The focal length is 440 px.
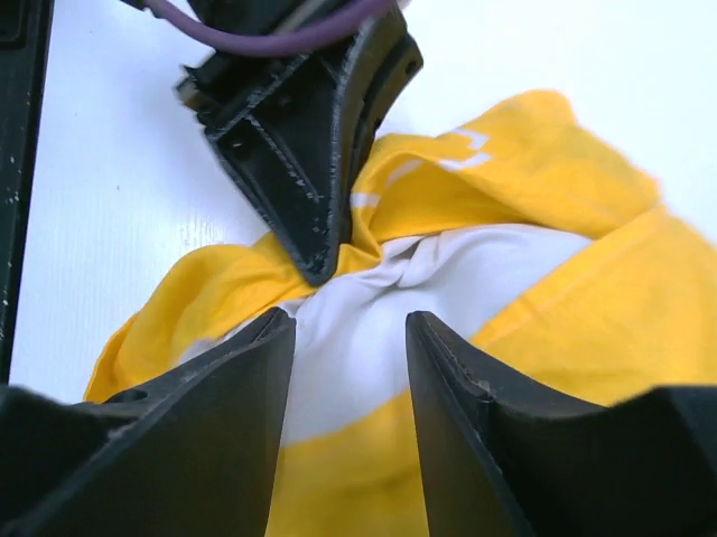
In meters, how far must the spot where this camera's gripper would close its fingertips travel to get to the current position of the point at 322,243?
0.05

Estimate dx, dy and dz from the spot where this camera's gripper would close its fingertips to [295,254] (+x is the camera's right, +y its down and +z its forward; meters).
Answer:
(-0.024, -0.023, 0.044)

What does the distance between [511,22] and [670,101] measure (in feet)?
0.54

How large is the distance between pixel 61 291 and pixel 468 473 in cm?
36.6

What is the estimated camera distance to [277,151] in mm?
193

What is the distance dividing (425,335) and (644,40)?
465 mm

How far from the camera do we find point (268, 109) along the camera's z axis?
19.0cm

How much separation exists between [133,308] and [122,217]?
0.08m

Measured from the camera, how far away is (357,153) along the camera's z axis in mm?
196

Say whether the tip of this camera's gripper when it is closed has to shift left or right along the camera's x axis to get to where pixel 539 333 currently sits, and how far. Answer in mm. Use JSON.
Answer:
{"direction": "right", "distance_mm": 65}

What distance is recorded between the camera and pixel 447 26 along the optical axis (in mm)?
413

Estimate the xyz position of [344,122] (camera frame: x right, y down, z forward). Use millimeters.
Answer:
(-5, -59, 182)

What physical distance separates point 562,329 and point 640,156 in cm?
31.7

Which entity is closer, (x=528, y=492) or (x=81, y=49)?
(x=528, y=492)

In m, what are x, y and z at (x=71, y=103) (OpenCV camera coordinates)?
(-0.250, -0.142, 0.383)

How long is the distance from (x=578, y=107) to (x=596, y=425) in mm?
428

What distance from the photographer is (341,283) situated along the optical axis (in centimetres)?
17.6

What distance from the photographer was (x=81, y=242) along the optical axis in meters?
0.35

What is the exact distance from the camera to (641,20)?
426 millimetres

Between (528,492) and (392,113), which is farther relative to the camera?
(392,113)

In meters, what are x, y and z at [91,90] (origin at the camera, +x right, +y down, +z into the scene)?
(-0.235, -0.156, 0.387)

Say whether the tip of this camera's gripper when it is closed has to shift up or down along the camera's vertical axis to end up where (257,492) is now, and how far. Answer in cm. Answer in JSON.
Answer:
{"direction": "down", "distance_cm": 3.1}

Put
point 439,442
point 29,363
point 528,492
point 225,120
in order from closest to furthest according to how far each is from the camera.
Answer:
1. point 528,492
2. point 439,442
3. point 225,120
4. point 29,363

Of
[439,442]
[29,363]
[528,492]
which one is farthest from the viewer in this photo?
[29,363]

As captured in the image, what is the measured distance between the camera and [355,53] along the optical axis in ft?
0.57

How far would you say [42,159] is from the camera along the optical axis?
0.37m

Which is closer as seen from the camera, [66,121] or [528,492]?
[528,492]
